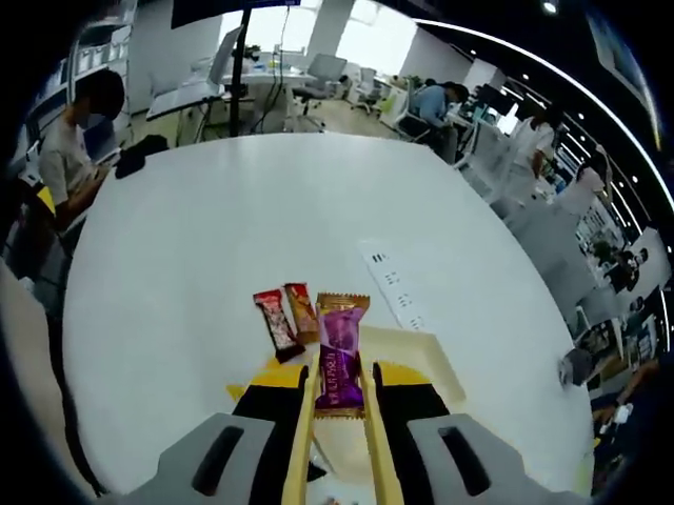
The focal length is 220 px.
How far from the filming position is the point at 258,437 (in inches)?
1.84

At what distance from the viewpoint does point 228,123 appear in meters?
2.166

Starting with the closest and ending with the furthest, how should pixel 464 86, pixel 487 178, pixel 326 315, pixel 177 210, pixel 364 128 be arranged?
pixel 326 315 → pixel 177 210 → pixel 487 178 → pixel 464 86 → pixel 364 128

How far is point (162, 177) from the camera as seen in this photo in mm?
356

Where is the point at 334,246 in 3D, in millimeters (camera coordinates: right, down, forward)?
(-11, -20, 362)

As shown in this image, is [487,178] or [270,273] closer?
[270,273]

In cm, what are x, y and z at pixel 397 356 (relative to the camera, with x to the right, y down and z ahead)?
(7.5, 12.9, 26.9)

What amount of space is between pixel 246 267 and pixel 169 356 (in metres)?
0.168

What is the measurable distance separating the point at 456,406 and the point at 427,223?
1.246 feet

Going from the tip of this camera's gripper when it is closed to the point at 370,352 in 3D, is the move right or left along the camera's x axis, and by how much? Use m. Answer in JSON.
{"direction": "right", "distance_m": 0.026}

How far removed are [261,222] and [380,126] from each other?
143.04 inches

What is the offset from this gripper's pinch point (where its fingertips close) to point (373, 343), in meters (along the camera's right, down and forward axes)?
(0.030, 0.052, 0.140)

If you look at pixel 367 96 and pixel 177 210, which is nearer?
pixel 177 210

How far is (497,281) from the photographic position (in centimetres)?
43.3

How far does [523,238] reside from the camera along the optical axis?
0.641 meters

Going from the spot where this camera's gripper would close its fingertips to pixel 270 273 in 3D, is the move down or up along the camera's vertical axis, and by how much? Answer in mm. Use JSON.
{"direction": "up", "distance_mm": 36}

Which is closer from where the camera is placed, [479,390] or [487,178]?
[479,390]

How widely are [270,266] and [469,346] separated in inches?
13.66

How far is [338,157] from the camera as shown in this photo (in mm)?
553

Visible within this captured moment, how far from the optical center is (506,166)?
101.7cm

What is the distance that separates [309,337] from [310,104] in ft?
12.949

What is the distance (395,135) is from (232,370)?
3.690 metres

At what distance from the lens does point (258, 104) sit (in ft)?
6.503

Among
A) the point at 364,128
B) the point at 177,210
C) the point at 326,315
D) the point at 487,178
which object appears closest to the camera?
the point at 326,315

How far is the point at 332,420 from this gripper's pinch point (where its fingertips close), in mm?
150

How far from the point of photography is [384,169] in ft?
1.887

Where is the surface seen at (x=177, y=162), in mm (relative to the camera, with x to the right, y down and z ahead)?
(-397, -235, 395)
